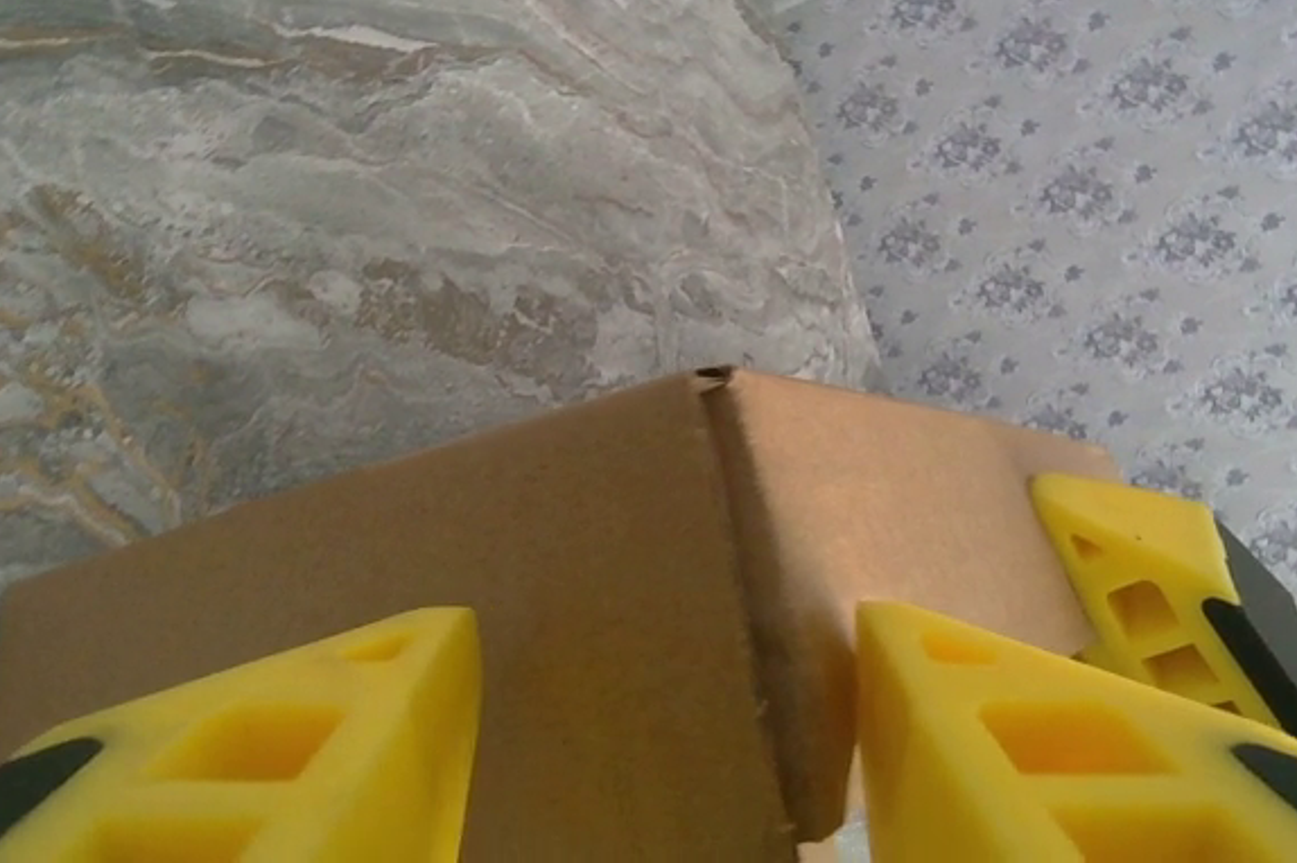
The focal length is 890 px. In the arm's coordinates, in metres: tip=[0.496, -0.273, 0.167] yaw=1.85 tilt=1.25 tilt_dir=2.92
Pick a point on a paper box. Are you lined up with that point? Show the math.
Paper box: at (590, 570)
Spot straight below the gripper: (658, 655)
Offset right in the image ≈ -0.007 m
Offset up in the image ≈ 0.008 m
Image right, in the arm's axes = (cos(yaw), sin(yaw)) = (cos(1.85), sin(1.85)) = (-0.276, 0.961)
Image up, in the arm's axes = (-sin(yaw), cos(yaw)) = (-0.961, -0.276)
Move = offset right × image right + offset up × image up = -0.007 × (-0.276, 0.961) + 0.008 × (-0.961, -0.276) = (-0.006, -0.009) m
New position = tip + move = (0.496, -0.273) + (-0.006, -0.009) = (0.490, -0.282) m
Distance to move = √((-0.006)² + (-0.009)²) = 0.011 m
Lined up (within 0.02 m)? 0.011 < 0.02, so yes
